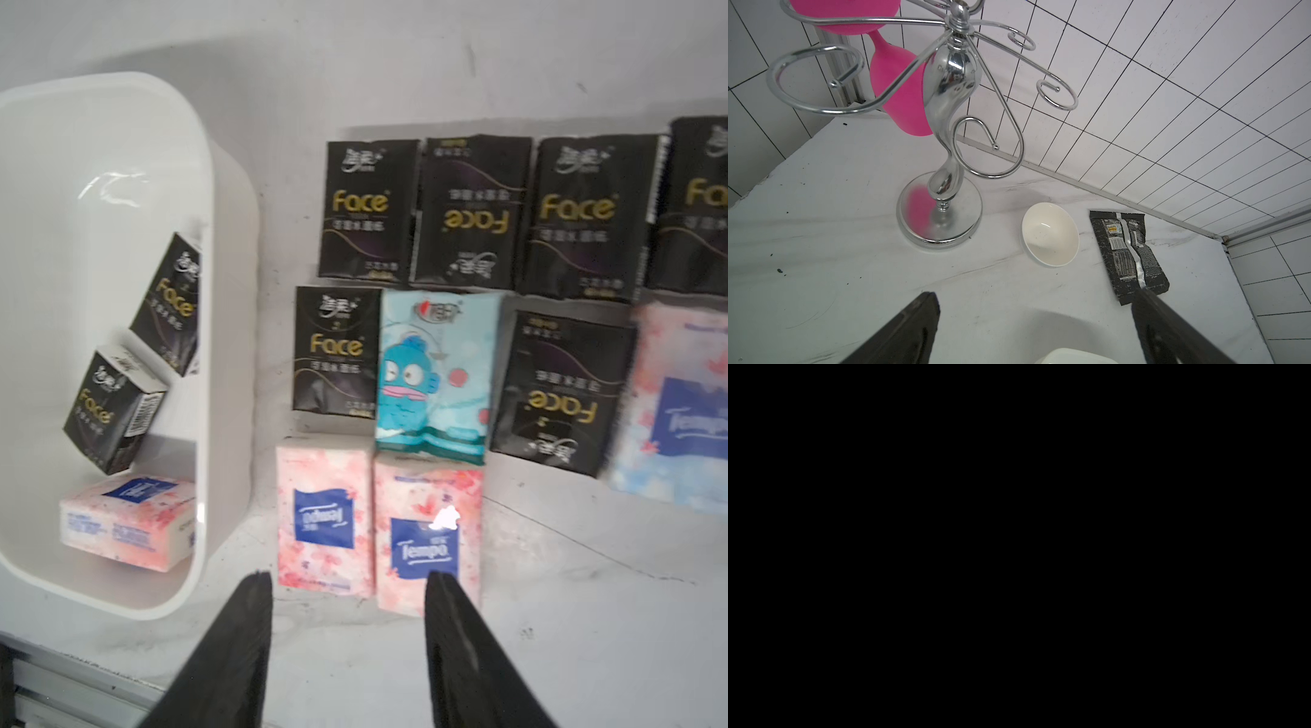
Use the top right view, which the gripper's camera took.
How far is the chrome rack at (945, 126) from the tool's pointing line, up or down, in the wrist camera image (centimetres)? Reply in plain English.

Nudge it 4 cm up.

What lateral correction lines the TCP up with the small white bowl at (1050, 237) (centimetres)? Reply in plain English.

About 4 cm right, I think.

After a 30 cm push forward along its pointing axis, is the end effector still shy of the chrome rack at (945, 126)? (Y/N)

N

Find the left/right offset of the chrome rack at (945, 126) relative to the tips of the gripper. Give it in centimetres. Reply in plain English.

Maybe 10 cm left.

